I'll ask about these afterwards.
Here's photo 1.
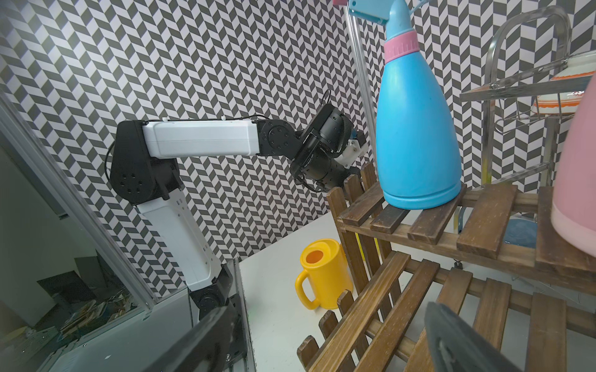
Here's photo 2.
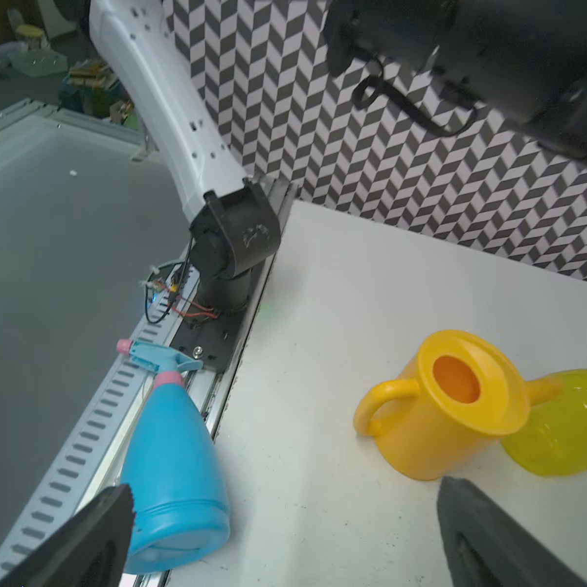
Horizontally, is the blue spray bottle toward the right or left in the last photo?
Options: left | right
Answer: left
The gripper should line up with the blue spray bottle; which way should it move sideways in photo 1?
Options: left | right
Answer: right
